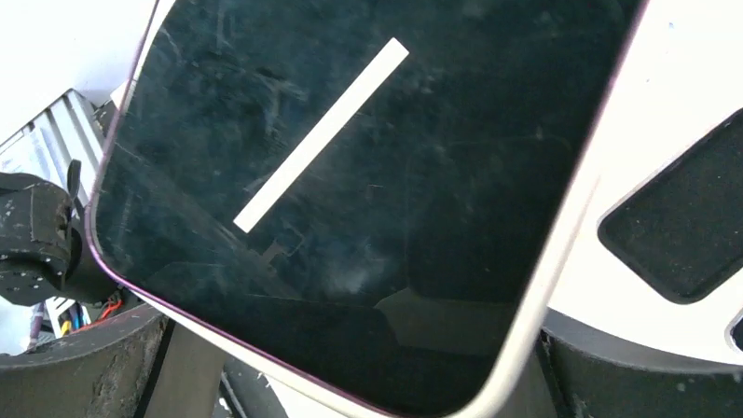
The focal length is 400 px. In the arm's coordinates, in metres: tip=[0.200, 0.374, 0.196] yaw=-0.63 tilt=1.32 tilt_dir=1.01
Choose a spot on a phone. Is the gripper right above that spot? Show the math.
Phone: at (346, 144)
Where the gripper would land: (345, 270)
Gap right in the picture ~ 0.028 m
Gap up in the picture ~ -0.011 m (as if seen from straight overhead; perspective puts the point's pixel above the landing spot)
Picture right, in the arm's axes = (cos(yaw), sin(yaw)) = (cos(-0.63), sin(-0.63)) = (0.808, -0.589)
Picture up, in the arm's axes = (-sin(yaw), cos(yaw)) = (0.589, 0.808)
Move = gap right * picture right + gap up * picture up = 0.028 * (0.808, -0.589) + (-0.011) * (0.589, 0.808) = (0.016, -0.025) m
Goal = tip + move = (0.200, 0.374) + (0.016, -0.025) = (0.216, 0.349) m
Distance to move = sqrt(0.016**2 + (-0.025)**2) = 0.030 m
Lined up (within 0.02 m)? 0.030 >= 0.02, so no
